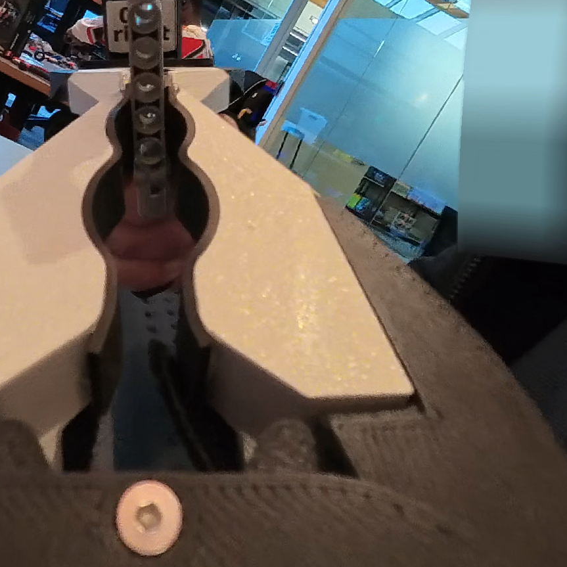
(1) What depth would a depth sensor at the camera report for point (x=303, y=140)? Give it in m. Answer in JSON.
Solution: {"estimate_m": 4.510}
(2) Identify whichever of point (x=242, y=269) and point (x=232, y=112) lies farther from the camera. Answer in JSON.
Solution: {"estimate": "point (x=232, y=112)"}
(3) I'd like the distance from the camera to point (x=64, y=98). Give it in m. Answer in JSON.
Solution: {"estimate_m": 0.204}
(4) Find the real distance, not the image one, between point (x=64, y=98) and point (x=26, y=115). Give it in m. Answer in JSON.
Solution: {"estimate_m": 2.485}
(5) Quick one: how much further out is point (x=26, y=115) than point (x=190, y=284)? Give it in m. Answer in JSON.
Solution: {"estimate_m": 2.202}
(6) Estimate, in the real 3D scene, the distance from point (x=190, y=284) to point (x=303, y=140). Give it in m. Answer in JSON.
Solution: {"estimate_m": 4.609}
